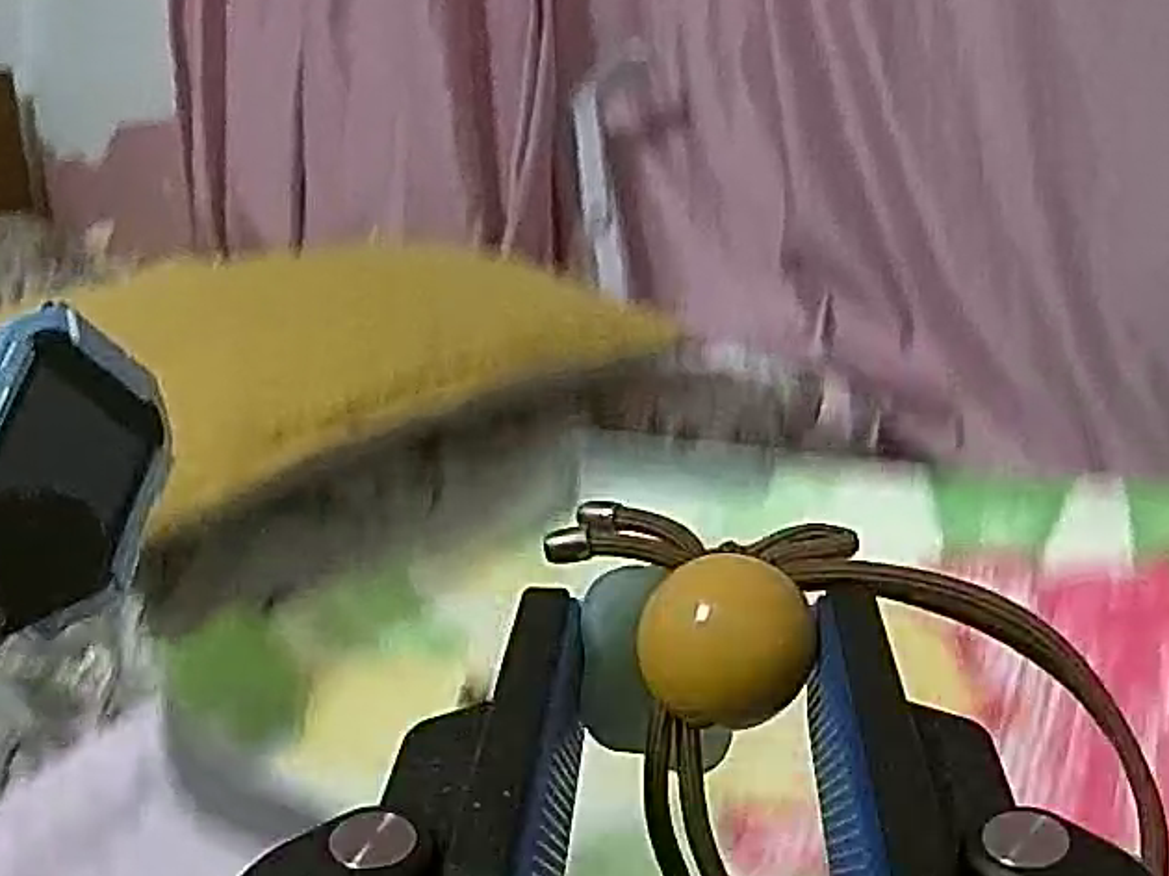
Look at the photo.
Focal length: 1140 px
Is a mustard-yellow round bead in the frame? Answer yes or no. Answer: Yes
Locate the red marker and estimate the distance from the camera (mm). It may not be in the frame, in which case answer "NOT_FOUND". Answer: NOT_FOUND
